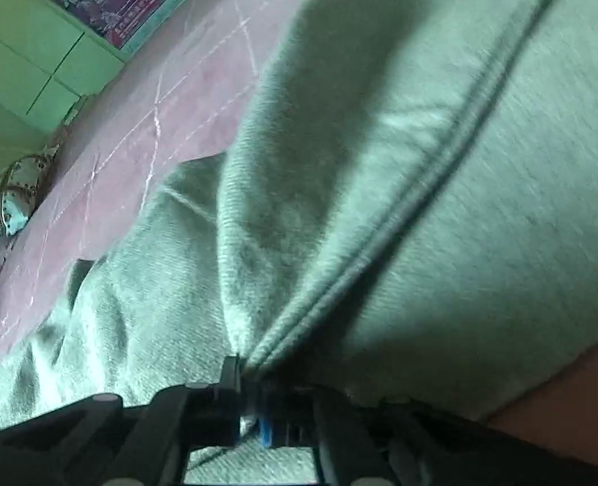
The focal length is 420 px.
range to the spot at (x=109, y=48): 165.4 cm
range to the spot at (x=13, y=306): 60.9 cm
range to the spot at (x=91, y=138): 81.9 cm
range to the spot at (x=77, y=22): 152.5 cm
